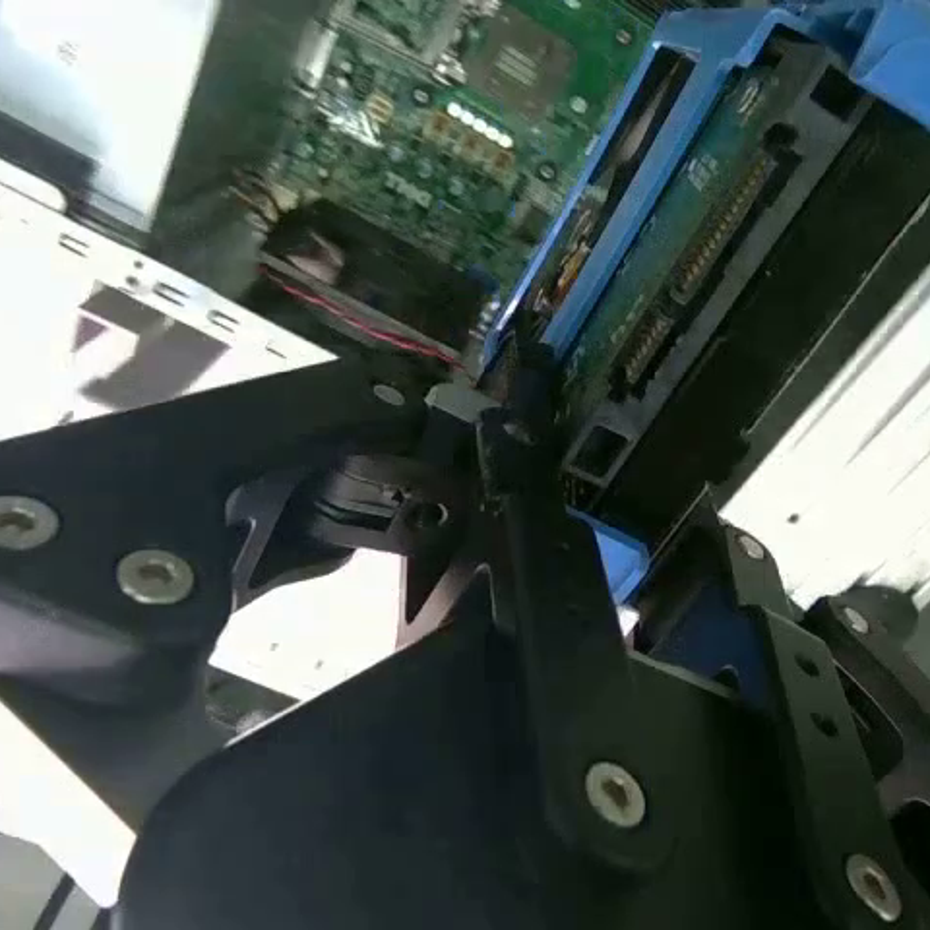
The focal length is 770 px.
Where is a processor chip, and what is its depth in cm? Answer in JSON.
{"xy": [522, 62], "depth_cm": 38.6}
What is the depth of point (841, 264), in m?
0.103
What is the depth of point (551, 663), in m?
0.073
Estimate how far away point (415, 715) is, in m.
0.070
